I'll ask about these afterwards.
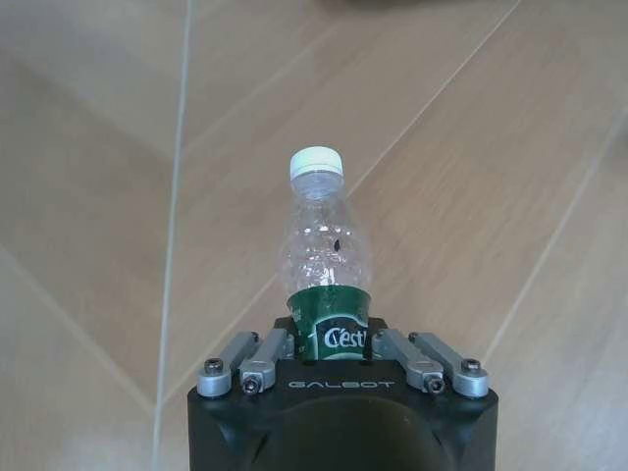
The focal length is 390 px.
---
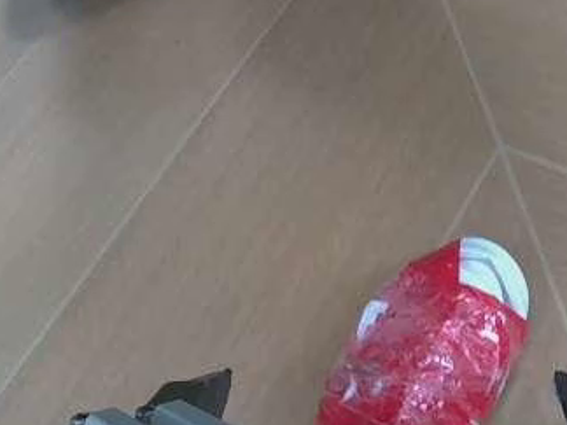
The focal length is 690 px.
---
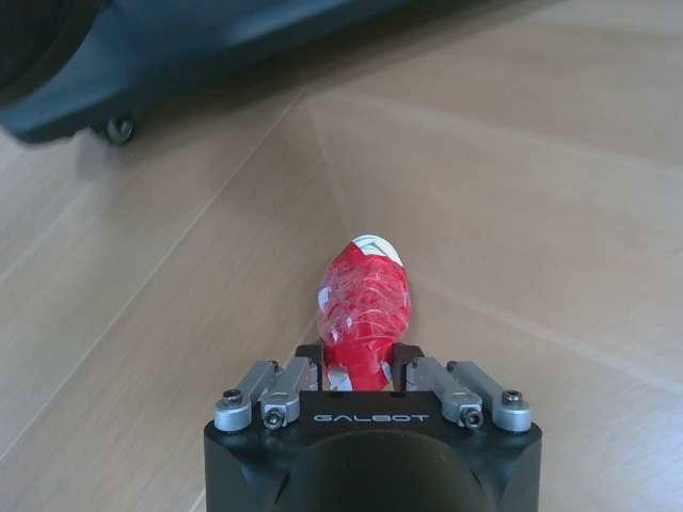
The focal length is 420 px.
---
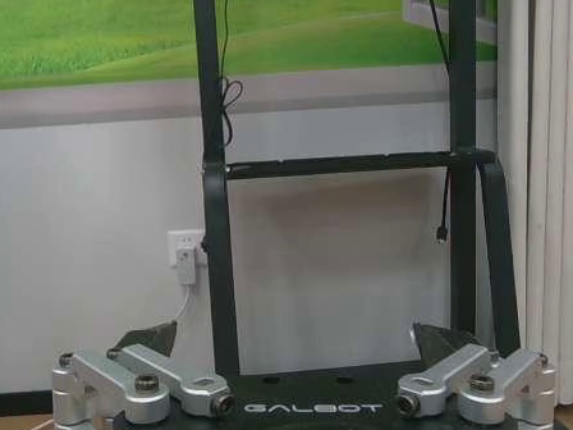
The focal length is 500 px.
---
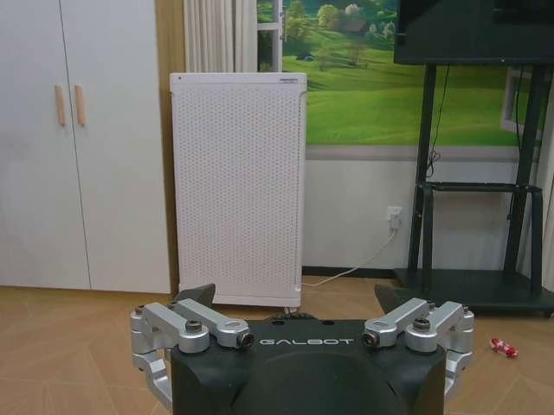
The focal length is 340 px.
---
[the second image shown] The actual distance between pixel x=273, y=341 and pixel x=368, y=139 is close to 9.8 cm.
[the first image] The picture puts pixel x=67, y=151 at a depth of 35.8 cm.
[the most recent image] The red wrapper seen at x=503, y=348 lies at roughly 131.9 cm from the camera.
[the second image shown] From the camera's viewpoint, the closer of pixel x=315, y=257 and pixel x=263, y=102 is pixel x=315, y=257.
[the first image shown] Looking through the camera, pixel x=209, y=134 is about 35.5 cm away.
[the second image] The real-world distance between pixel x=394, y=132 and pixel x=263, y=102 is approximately 7.1 cm.
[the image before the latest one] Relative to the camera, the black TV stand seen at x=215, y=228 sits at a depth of 90.0 cm.
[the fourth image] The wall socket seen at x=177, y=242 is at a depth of 117.1 cm.
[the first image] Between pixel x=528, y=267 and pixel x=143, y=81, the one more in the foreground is pixel x=528, y=267.
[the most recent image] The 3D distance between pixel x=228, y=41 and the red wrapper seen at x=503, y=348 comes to 183.5 cm.
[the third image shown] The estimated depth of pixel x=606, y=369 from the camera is 22.3 cm.
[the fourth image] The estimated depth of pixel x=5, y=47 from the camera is 108.3 cm.
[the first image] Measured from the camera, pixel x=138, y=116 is 36.7 cm away.
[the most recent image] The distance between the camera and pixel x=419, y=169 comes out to 177.2 cm.
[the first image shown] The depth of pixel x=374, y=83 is 37.2 cm.
